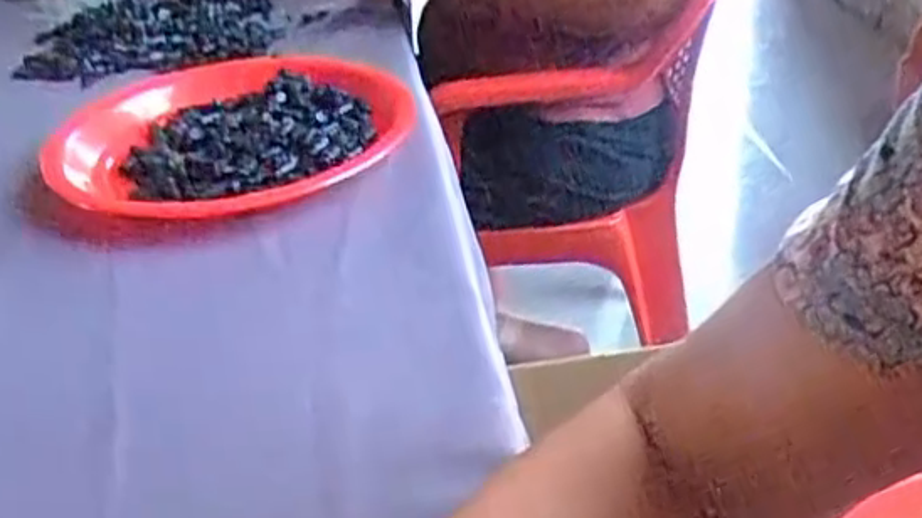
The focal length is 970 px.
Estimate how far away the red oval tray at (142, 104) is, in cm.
70.4
